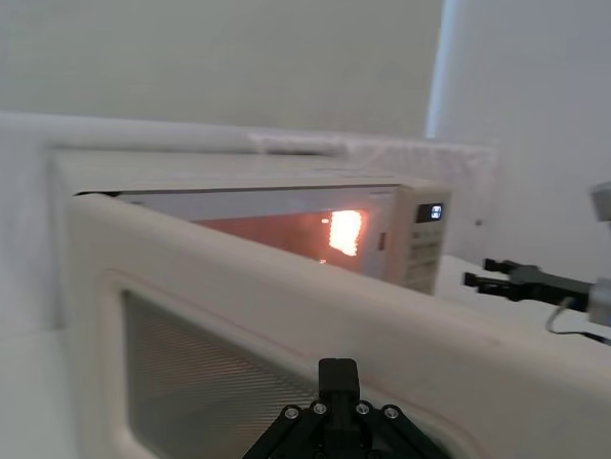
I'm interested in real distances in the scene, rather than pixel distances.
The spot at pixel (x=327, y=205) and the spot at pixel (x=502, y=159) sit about 81cm from each other.
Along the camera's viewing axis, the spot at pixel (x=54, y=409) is 43cm out.
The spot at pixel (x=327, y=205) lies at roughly 44cm from the camera.
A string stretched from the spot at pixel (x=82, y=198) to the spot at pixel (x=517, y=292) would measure 49cm.
